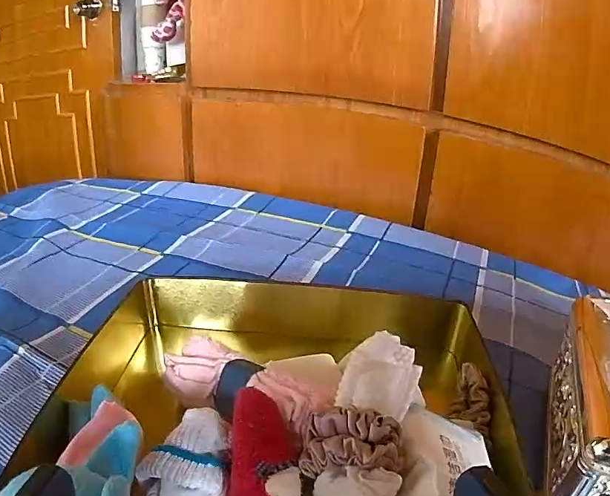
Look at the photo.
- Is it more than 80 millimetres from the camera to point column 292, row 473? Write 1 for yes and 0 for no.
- 1
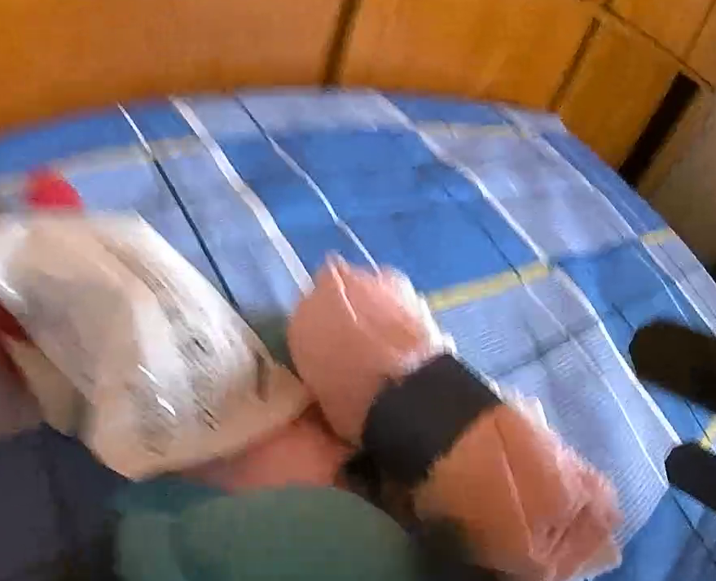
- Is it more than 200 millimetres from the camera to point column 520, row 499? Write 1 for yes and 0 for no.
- 0
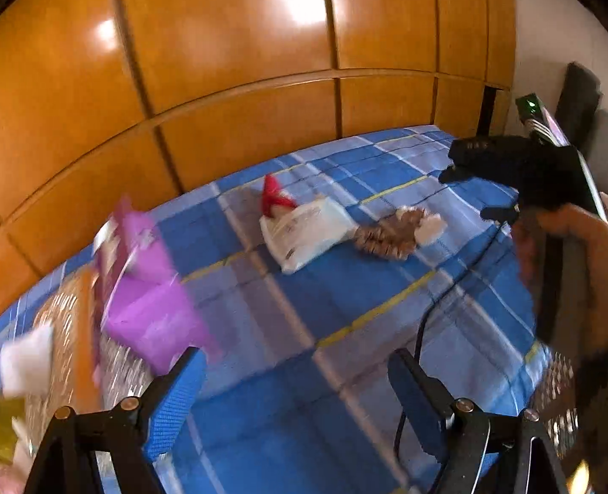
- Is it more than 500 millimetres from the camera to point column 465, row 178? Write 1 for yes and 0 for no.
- 0
